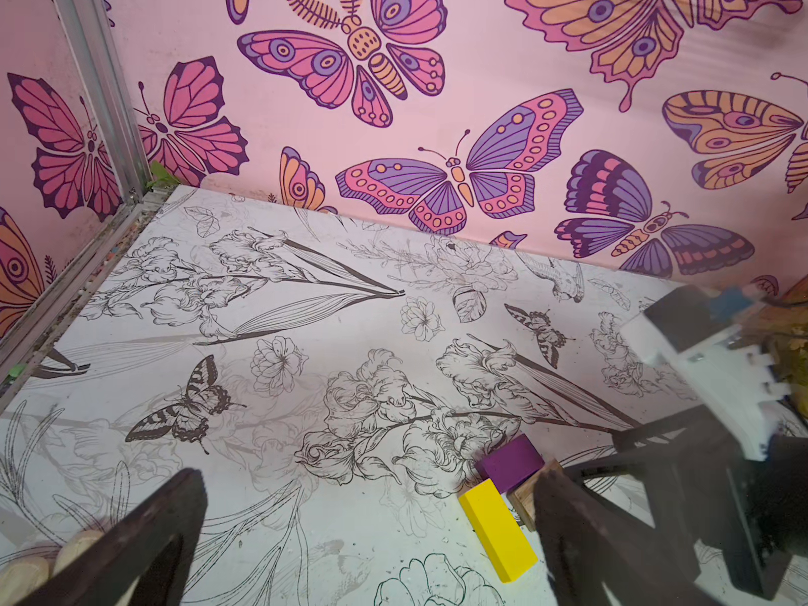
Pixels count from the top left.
Increasing the gripper's distance from the yellow rectangular block at (513,556) requires a lateral move to the left.
In the image, the sideways direction away from the purple block at (513,463) for the gripper is left.
Vertical direction of the purple block at (513,463) from the yellow rectangular block at (513,556) in the frame: up
